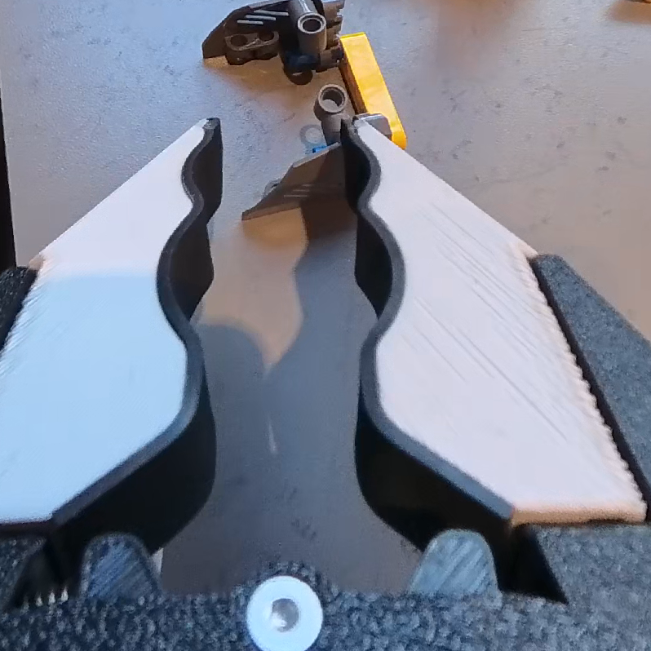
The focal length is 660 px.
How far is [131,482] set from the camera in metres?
0.069

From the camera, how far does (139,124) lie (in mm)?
174

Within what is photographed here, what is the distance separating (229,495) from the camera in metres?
0.158

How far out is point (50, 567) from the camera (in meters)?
0.066

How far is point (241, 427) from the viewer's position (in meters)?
0.161
